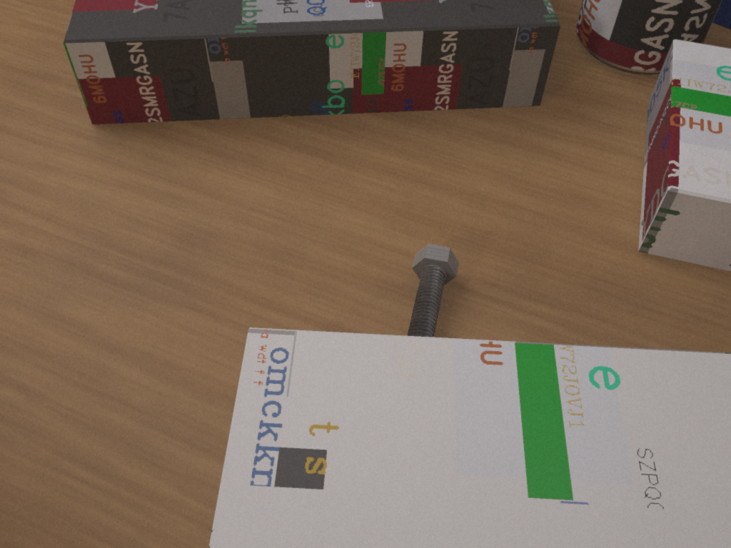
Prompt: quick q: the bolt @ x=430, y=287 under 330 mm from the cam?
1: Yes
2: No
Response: 1: Yes

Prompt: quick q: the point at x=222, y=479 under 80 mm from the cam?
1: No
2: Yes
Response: 1: No

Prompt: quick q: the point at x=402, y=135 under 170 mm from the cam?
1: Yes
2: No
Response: 2: No

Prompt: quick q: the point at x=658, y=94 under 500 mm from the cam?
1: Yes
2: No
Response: 1: Yes

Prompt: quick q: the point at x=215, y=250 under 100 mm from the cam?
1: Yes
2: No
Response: 2: No

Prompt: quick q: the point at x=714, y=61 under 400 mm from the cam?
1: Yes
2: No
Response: 1: Yes

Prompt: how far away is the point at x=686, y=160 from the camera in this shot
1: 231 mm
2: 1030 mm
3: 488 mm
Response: 1: 231 mm

